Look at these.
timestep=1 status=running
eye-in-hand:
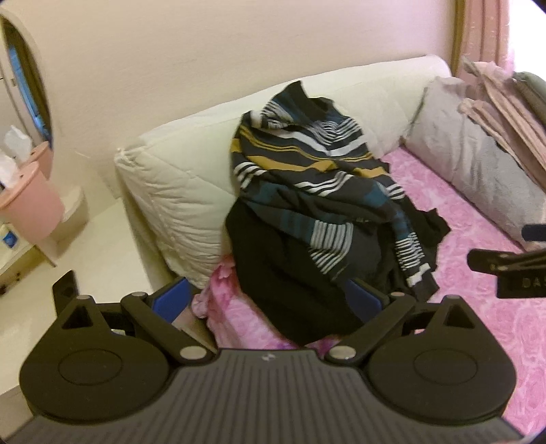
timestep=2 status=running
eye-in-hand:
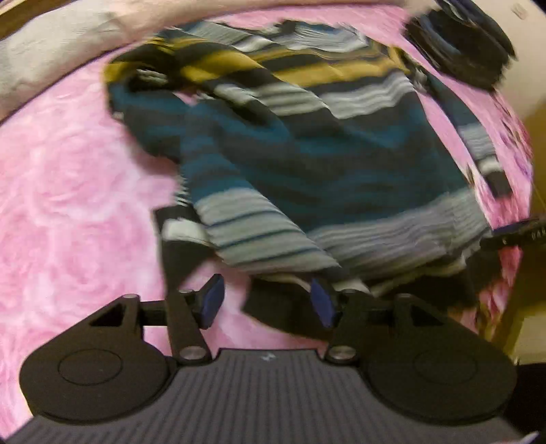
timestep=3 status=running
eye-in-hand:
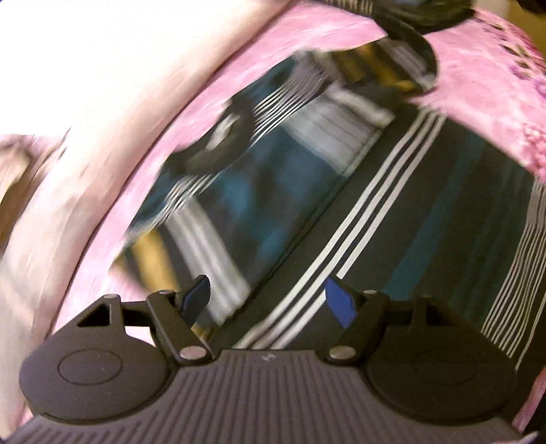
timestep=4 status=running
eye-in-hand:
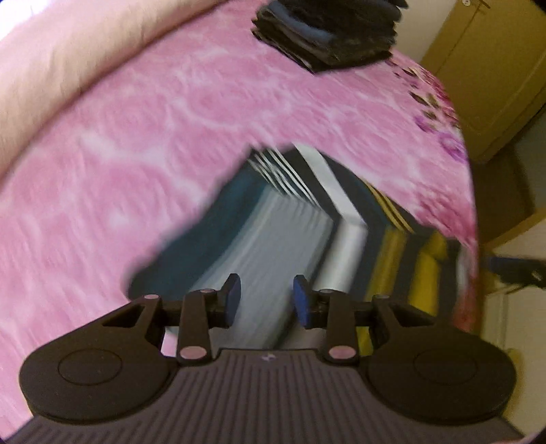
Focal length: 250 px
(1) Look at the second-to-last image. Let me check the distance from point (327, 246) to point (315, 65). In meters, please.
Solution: roughly 0.312 m
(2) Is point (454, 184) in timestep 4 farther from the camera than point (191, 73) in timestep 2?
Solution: yes
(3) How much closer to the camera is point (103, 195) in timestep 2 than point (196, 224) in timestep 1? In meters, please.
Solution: 0.268 m
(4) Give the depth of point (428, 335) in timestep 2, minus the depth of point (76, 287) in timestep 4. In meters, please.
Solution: -0.131 m
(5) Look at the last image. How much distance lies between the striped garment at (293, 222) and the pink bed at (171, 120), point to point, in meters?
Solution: roughly 0.214 m
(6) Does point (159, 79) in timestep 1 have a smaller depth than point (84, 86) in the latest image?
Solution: no
